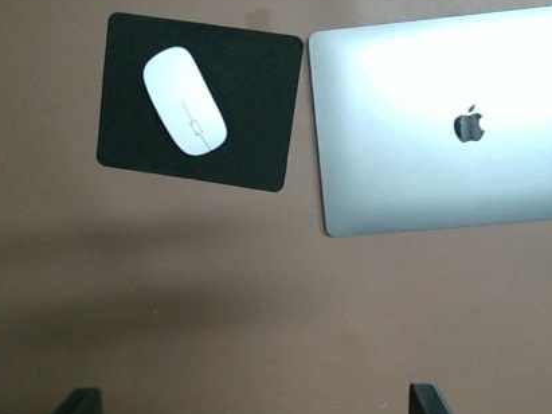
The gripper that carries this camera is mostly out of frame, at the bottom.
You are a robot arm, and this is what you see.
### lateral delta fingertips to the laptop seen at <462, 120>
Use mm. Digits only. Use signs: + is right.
+182

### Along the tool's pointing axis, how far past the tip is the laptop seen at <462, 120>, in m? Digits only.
0.370

